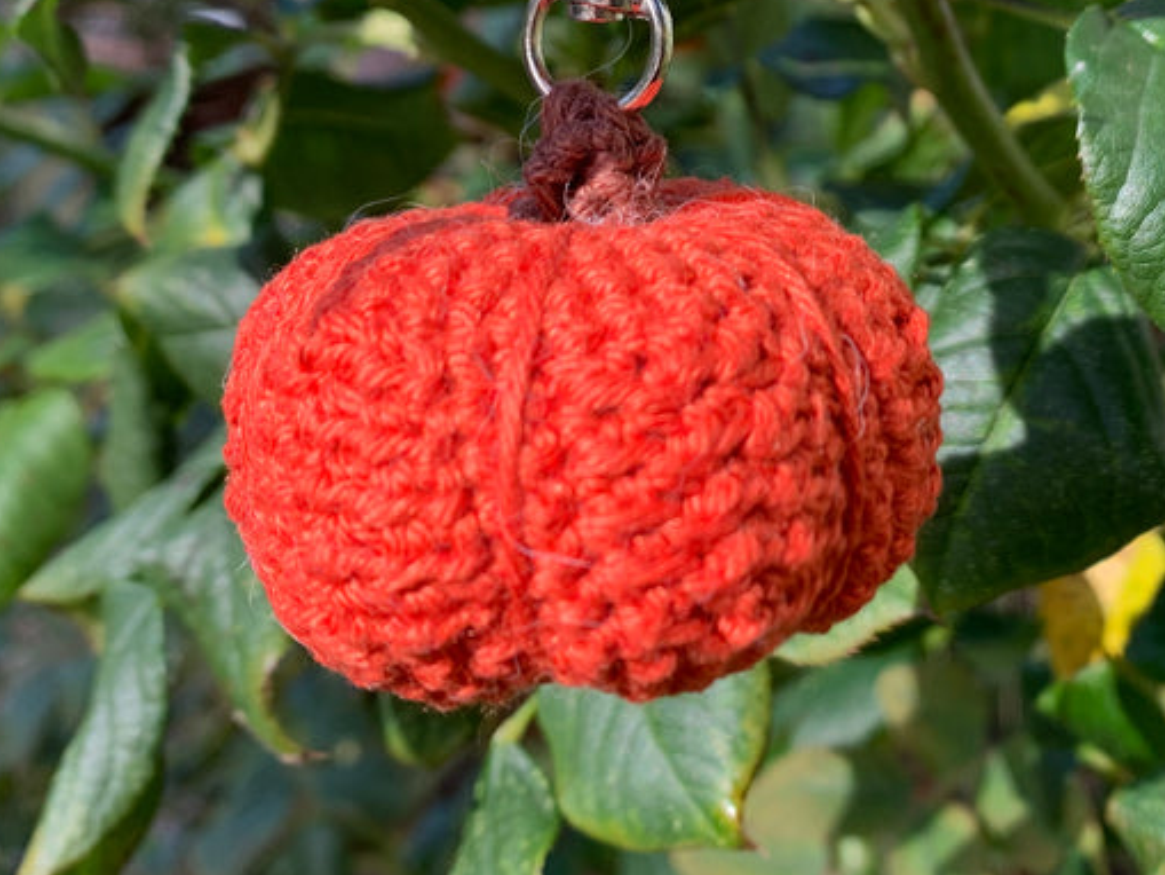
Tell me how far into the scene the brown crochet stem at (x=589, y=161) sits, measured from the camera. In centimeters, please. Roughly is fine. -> 17
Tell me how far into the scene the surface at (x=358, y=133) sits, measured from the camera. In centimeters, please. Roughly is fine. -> 28
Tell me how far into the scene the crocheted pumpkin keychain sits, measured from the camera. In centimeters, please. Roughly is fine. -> 15
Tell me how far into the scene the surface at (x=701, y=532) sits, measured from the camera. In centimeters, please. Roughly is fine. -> 15
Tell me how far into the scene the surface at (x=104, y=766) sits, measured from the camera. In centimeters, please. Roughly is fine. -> 23
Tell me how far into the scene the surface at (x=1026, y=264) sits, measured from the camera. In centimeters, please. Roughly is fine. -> 20
